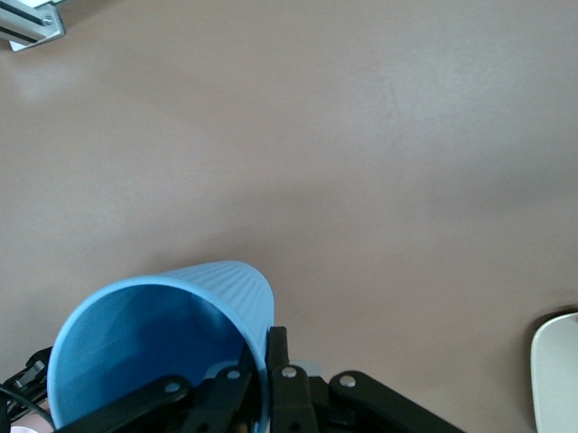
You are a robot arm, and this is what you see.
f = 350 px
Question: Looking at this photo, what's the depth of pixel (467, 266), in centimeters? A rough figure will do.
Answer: 49 centimeters.

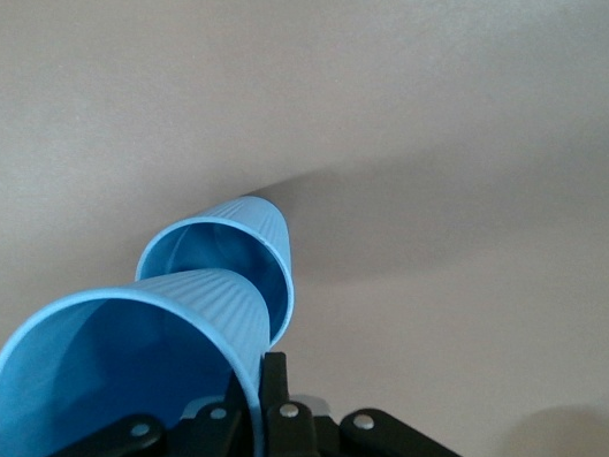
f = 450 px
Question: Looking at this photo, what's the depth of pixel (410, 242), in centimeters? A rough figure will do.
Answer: 32 centimeters.

